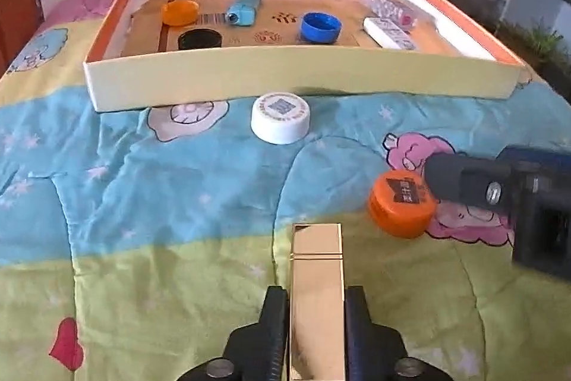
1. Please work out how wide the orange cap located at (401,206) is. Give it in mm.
29 mm.
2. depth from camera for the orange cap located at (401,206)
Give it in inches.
6.0 in.
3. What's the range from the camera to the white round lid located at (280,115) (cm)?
17.8 cm.
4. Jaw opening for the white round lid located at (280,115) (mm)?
29 mm.
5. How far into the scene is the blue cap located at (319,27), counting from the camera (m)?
0.270 m.
